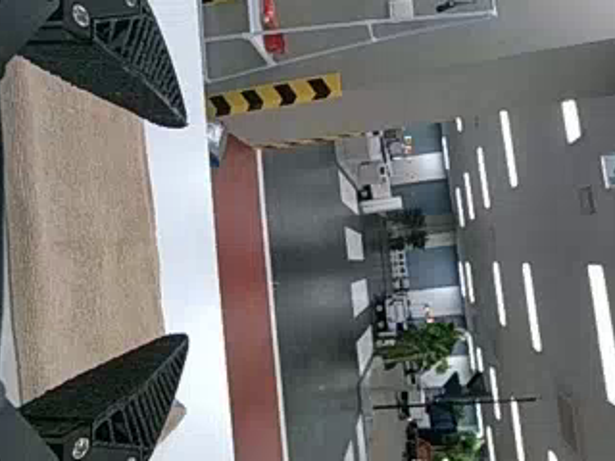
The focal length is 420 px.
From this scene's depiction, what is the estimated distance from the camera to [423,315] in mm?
9691

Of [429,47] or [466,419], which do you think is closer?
[429,47]

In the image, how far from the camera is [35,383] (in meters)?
0.311

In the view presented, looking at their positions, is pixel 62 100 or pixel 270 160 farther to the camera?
pixel 270 160

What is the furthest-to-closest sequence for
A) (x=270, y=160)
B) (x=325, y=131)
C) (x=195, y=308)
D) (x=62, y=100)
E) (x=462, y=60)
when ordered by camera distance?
(x=270, y=160) > (x=325, y=131) > (x=462, y=60) > (x=195, y=308) > (x=62, y=100)

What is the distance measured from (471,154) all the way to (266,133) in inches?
271.53

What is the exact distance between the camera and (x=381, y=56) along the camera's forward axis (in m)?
2.119

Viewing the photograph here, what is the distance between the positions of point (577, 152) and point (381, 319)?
6.269 m

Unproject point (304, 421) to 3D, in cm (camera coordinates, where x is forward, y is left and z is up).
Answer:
(363.4, 2.0, -165.9)

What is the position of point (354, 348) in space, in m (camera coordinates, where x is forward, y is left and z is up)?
(6.234, -0.714, -1.776)

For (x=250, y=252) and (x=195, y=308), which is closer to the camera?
(x=195, y=308)

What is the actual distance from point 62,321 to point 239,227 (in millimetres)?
2557

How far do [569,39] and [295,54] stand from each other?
54.19 inches

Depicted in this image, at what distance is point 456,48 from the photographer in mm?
2015

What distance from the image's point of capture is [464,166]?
8685 mm

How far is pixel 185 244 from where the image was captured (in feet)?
1.762

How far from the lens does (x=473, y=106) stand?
255.5cm

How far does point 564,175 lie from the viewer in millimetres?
4024

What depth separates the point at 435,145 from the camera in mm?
9808

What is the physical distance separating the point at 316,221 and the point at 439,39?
3.106 meters

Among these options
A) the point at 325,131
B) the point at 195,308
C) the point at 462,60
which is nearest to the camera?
the point at 195,308

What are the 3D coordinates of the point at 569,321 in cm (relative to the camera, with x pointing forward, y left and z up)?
(430.9, -289.2, -101.2)

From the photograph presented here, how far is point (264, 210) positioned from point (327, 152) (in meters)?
3.118
